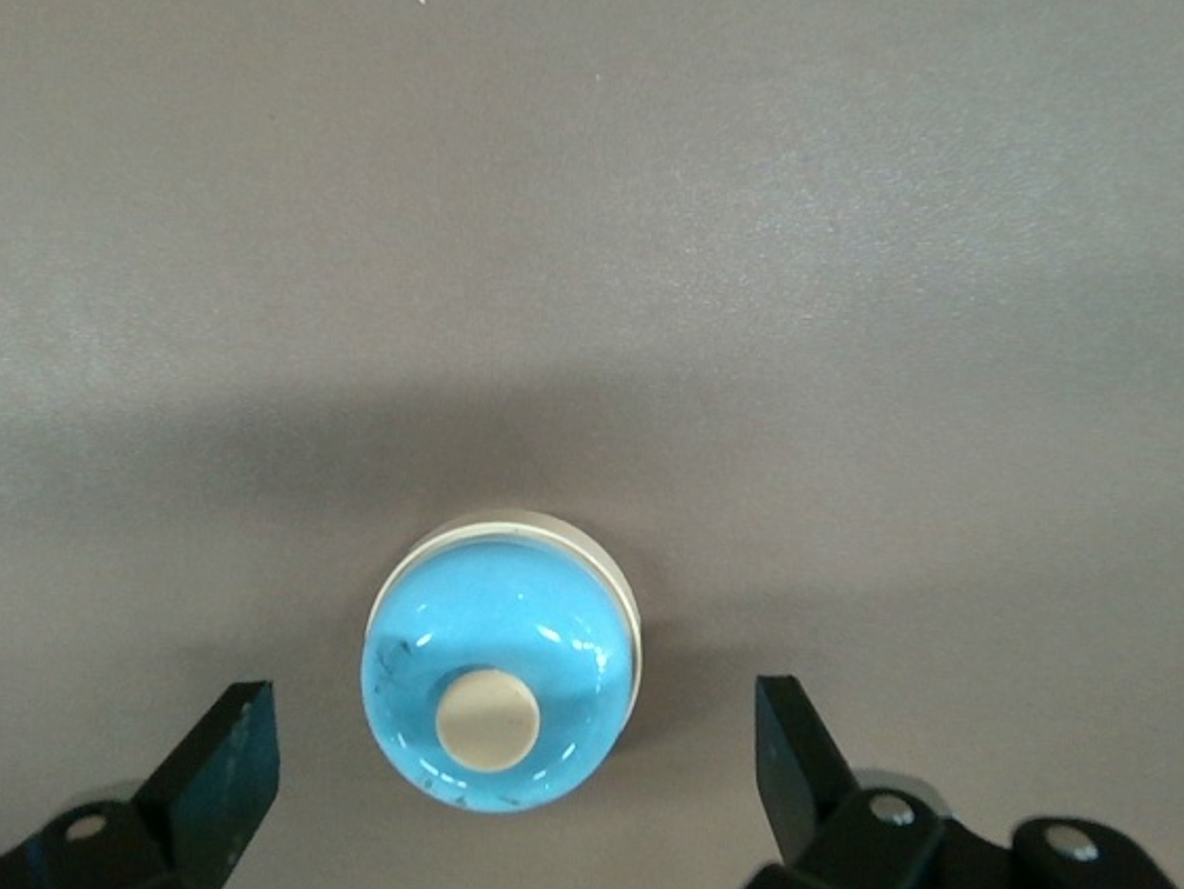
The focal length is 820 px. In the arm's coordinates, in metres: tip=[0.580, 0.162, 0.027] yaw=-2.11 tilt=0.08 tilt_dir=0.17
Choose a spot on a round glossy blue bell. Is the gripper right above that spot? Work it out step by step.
Round glossy blue bell: pixel (502, 652)
Spot straight below the gripper: (515, 694)
Error right in the picture: about -0.002 m
Error up in the picture: about 0.009 m
Picture right, in the arm's axes = (cos(yaw), sin(yaw)) = (cos(-2.11), sin(-2.11)) = (-0.513, -0.858)
Picture up, in the arm's axes = (-sin(yaw), cos(yaw)) = (0.858, -0.513)
Move = error right * picture right + error up * picture up = -0.002 * (-0.513, -0.858) + 0.009 * (0.858, -0.513) = (0.009, -0.003) m
New position = tip + move = (0.580, 0.162) + (0.009, -0.003) = (0.589, 0.159) m
Length of the move = sqrt(0.009^2 + (-0.003)^2) = 0.009 m
Lined up (within 0.02 m)? 0.009 < 0.02, so yes
